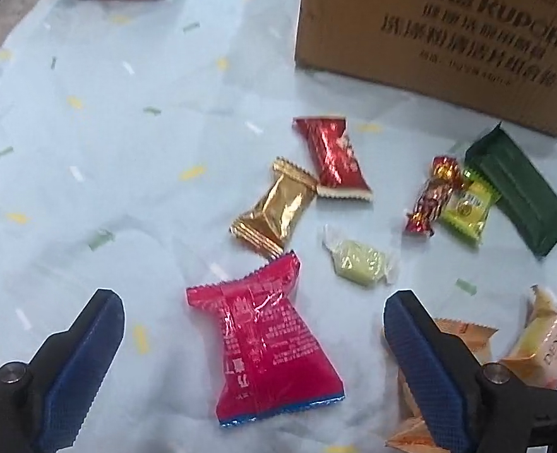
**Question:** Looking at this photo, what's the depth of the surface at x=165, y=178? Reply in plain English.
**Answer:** By my estimate, the surface at x=165, y=178 is 8.5 inches from the camera.

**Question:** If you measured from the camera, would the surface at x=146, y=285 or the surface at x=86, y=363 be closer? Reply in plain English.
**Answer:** The nearer to the camera, of the surface at x=146, y=285 and the surface at x=86, y=363, is the surface at x=86, y=363.

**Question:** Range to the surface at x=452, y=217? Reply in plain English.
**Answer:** Seen from the camera, the surface at x=452, y=217 lies at a depth of 8.2 inches.

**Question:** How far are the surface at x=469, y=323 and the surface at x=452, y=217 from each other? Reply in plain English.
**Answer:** From the surface at x=469, y=323 to the surface at x=452, y=217 it is 2.4 inches.

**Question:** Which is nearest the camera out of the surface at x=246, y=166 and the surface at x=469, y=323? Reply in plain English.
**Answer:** Looking at the surface at x=246, y=166 and the surface at x=469, y=323, what sits nearer the lens is the surface at x=469, y=323.

